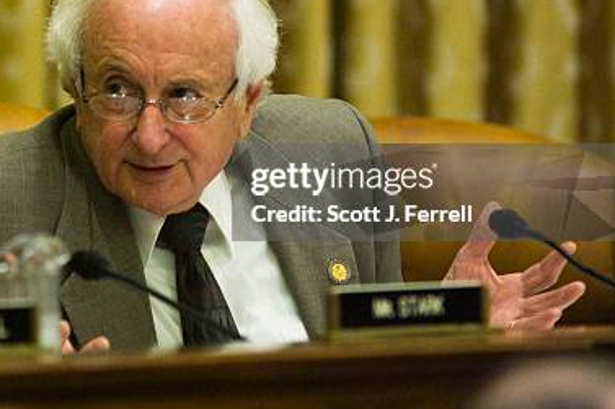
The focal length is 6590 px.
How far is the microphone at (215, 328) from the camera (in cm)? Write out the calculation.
Edge pixels: (69, 256), (244, 340)
Actual size across the view ≈ 15.0 cm
Size in pixels = √((244 - 69)² + (340 - 256)²) = 194 px
Depth = focal length × actual size / size in pixels = 6590 × 15.0 / 194 = 509.5 cm
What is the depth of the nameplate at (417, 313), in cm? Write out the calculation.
Edge pixels: (326, 313), (488, 307)
Actual size across the view ≈ 12.4 cm
Size in pixels = √((488 - 326)² + (313 - 307)²) = 162 px
Depth = focal length × actual size / size in pixels = 6590 × 12.4 / 162 = 504.4 cm
